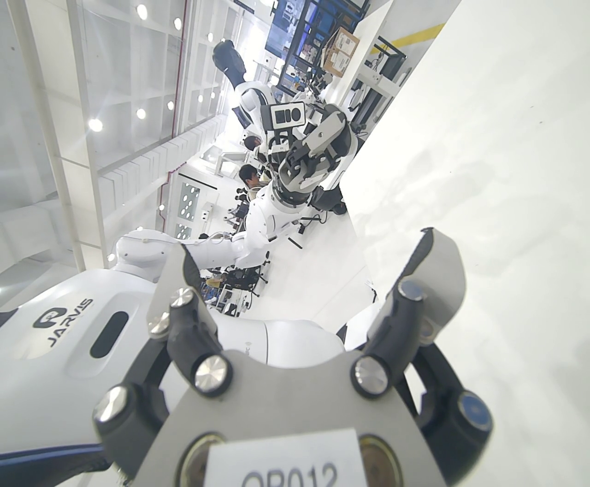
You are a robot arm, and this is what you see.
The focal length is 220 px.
- What distance is the spot at (179, 206) from the camera at?
- I'd estimate 5.28 metres.
- Pick the nearer of the spot at (501, 374) and the spot at (113, 154).
- Pretty sure it's the spot at (501, 374).
- Identify the one closer to the camera: the spot at (110, 369) or the spot at (311, 226).
- The spot at (110, 369), it seems.
- Is the spot at (61, 159) nearer to the camera than the spot at (235, 297), or the other way round?
- That would be the spot at (61, 159).
